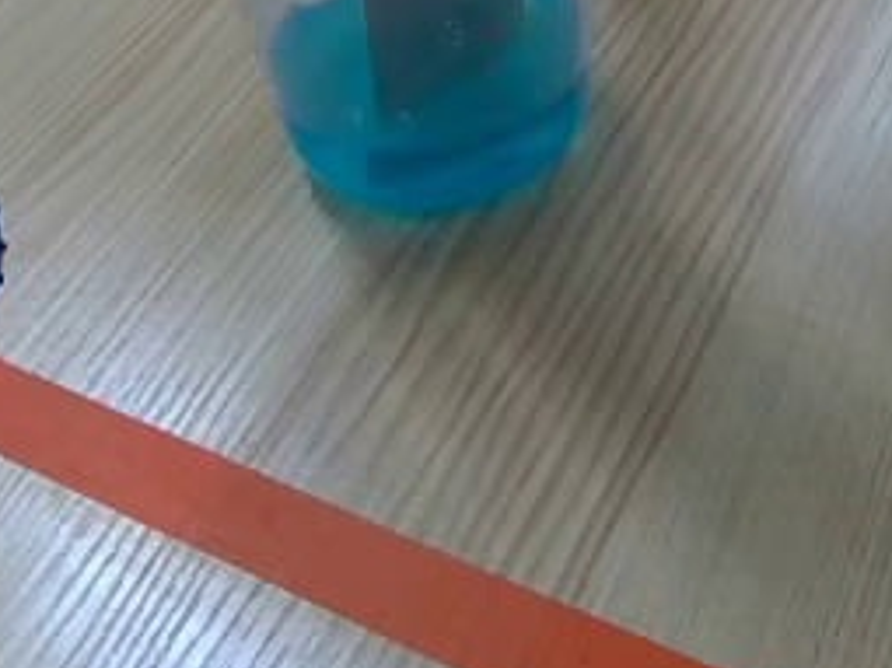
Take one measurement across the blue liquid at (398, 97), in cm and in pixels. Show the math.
Real span: about 6.8 cm
Edges: (285, 108), (585, 79)
Span in the image = sqrt((585 - 285)^2 + (108 - 79)^2) = 301 px
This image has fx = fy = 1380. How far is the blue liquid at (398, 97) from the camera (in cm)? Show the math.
Distance from the camera = focal length * real span / span in the image = 1380 * 6.8 / 301 = 31.2 cm
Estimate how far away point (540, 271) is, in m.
0.31
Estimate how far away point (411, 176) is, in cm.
31.1
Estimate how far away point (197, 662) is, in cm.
25.4
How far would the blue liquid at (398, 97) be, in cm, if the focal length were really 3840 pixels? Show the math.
Distance from the camera = focal length * real span / span in the image = 3840 * 6.8 / 301 = 86.8 cm
